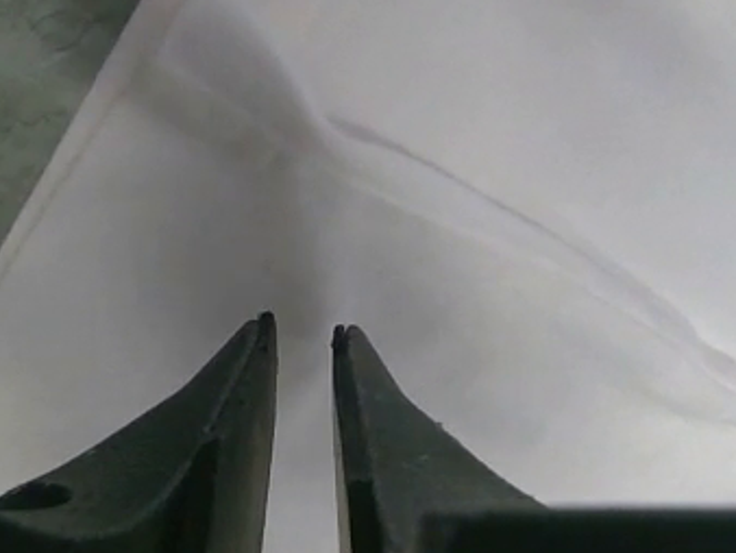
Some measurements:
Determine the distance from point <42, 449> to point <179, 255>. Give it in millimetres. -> 48 mm
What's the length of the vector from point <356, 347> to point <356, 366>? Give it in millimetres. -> 9 mm
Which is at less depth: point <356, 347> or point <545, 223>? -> point <356, 347>
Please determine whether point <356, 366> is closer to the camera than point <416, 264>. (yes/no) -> yes
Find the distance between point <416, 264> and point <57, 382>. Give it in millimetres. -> 73 mm
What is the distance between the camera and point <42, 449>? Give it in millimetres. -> 163 mm
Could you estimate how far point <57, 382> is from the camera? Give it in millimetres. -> 156 mm
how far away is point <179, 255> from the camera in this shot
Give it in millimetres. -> 152 mm
